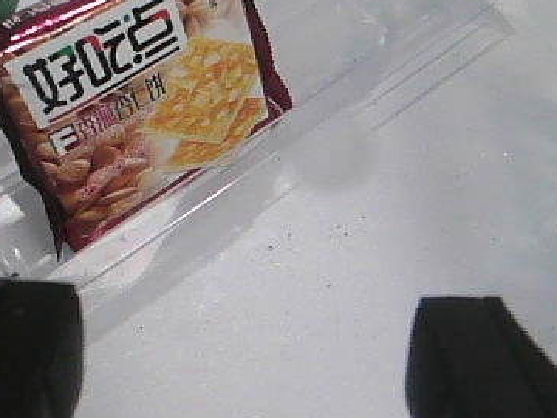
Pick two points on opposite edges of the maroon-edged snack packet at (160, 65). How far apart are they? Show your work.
True size ≈ 13.4 cm
Endpoints: (14, 150), (256, 11)
Size in pixels = √((256 - 14)² + (150 - 11)²) = 279 px
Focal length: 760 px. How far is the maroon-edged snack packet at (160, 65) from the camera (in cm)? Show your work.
Distance from the camera = focal length × true size / size in pixels = 760 × 13.4 / 279 = 36.5 cm
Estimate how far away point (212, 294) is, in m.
0.384
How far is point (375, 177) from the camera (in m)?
0.423
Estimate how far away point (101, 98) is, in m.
0.337
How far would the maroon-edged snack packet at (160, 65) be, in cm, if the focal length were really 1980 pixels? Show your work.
Distance from the camera = focal length × true size / size in pixels = 1980 × 13.4 / 279 = 95.1 cm
